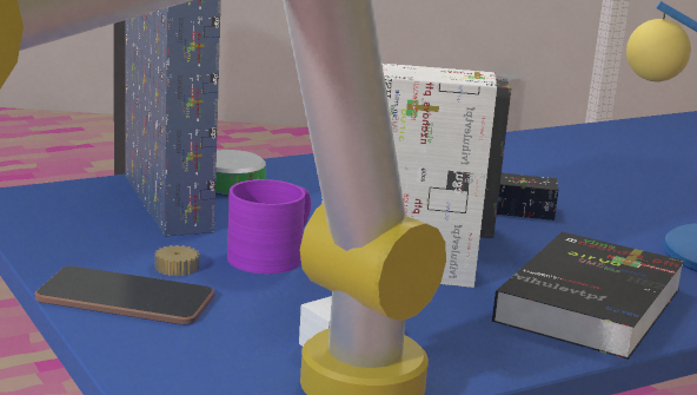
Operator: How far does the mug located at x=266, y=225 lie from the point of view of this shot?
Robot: ~1.181 m
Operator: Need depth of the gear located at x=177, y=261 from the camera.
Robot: ~1.174 m
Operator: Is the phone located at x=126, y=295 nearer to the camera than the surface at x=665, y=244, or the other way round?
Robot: the phone located at x=126, y=295
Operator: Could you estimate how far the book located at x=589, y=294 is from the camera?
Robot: ~1.124 m
